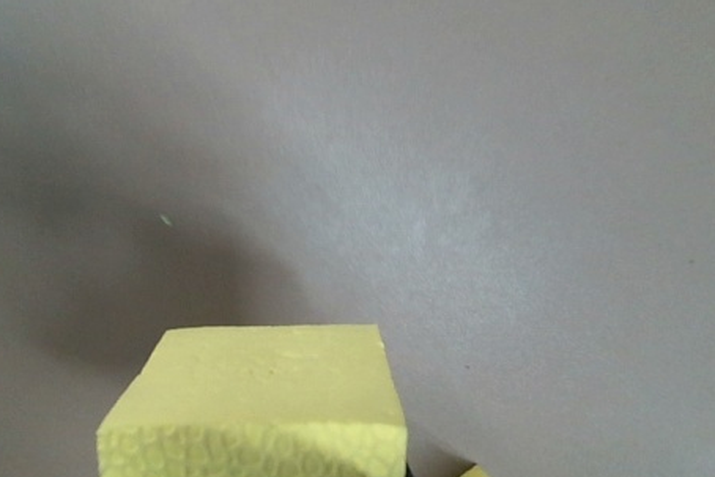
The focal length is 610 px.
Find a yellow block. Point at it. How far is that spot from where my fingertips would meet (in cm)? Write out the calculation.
Where the fingertips would meet: at (269, 447), depth ≈ 16.4 cm
Yellow block: at (254, 444), depth ≈ 11.1 cm
Forward = object depth - fingertip depth = 11.1 - 16.4 = -5.3 cm
Right of the fingertips ≈ 0.1 cm
Down from the fingertips ≈ -2.0 cm
Total distance = √(forward² + right² + down²) = √((-5.3)² + 0.1² + (-2.0)²) = 5.7 cm
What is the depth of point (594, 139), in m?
0.262
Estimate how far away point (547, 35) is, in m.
0.256
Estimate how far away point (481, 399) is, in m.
0.270
